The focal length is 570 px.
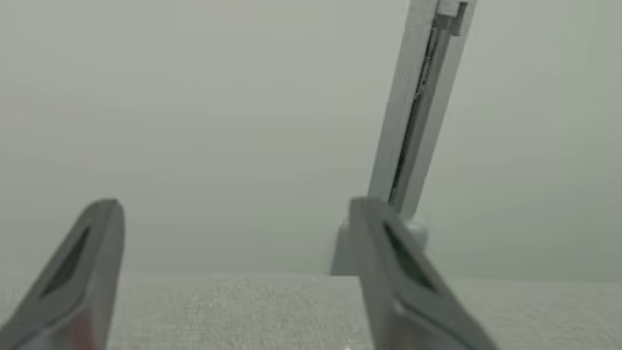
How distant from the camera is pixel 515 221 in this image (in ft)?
2.509

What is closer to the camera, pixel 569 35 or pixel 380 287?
pixel 380 287

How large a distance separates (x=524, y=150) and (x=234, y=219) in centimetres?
36.1

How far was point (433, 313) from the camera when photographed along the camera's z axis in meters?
0.081

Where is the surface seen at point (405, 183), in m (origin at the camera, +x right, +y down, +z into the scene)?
(0.115, 0.010, 0.720)

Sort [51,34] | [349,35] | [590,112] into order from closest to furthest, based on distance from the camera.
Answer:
[51,34], [349,35], [590,112]

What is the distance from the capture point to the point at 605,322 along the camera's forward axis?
0.375 metres

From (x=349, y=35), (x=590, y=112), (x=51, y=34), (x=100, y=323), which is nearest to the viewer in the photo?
(x=100, y=323)

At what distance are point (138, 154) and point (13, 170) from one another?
0.142 metres

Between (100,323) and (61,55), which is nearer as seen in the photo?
(100,323)

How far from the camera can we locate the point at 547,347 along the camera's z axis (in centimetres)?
33.7

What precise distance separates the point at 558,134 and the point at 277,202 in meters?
0.348

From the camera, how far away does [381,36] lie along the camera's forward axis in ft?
2.036

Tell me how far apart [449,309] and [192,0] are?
0.538 meters

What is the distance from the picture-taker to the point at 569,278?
2.704ft

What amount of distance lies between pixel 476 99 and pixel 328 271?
27.8cm

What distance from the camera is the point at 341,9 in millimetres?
599

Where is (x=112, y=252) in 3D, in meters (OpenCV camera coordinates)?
(-0.033, 0.013, 0.092)

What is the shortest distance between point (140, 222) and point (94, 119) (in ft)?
0.452

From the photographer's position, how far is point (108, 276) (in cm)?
8.9

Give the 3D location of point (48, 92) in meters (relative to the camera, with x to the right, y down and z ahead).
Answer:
(-0.276, -0.087, 0.575)

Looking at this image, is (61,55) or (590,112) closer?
(61,55)

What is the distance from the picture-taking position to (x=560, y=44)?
662mm
